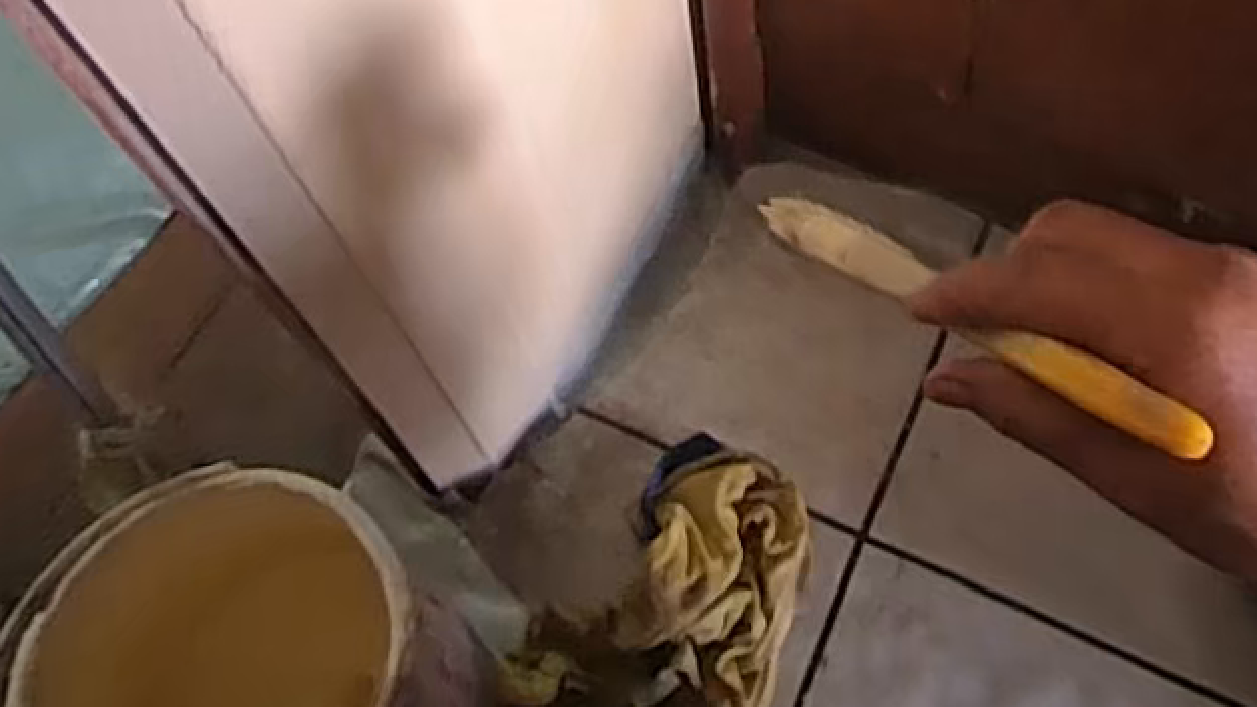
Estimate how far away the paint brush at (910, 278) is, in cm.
35.0
